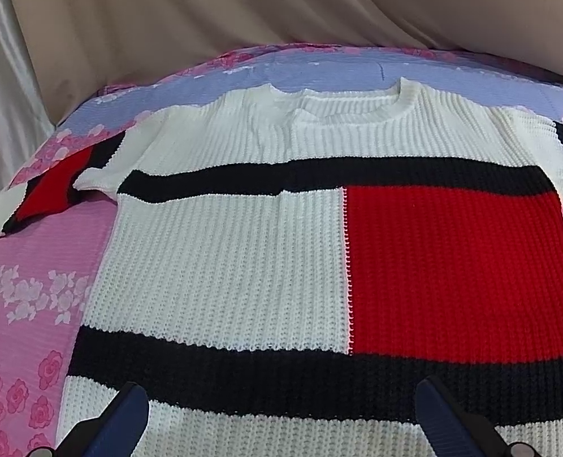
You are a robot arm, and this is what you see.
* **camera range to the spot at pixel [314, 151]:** 36.3 centimetres
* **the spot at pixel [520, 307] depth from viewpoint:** 21.6 centimetres
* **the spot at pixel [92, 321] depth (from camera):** 25.3 centimetres
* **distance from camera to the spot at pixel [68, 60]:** 54.2 centimetres
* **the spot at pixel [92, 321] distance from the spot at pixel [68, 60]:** 57.8 centimetres
